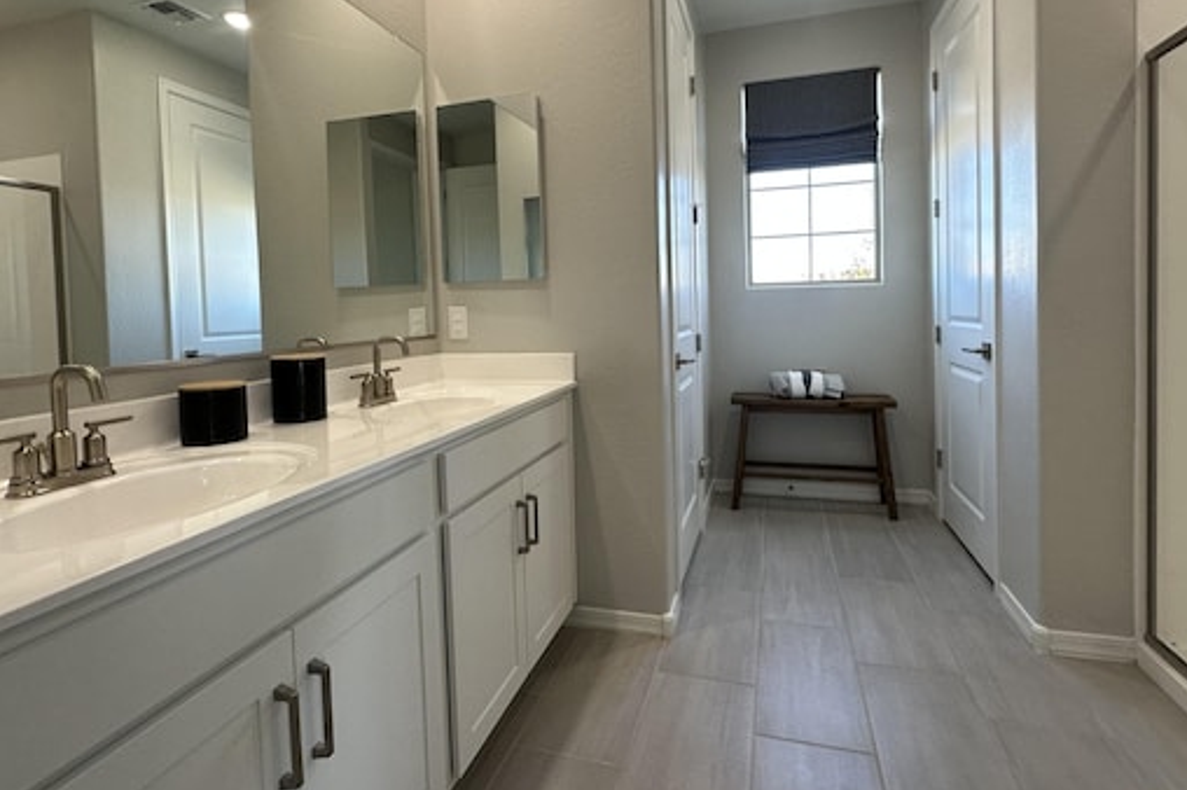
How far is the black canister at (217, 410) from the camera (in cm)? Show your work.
Edges: (178, 413), (248, 414)
Actual span ~ 14.2 cm
Span in the image = sqrt((248 - 178)**2 + (414 - 413)**2) = 70 px
Focal length ~ 590 px
Distance = focal length * actual span / span in the image = 590 * 14.2 / 70 = 119.7 cm
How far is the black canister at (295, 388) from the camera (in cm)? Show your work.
Edges: (298, 352), (298, 424)
Actual span ~ 17.0 cm
Span in the image = 424 - 352 = 72 px
Distance = focal length * actual span / span in the image = 590 * 17.0 / 72 = 139.3 cm
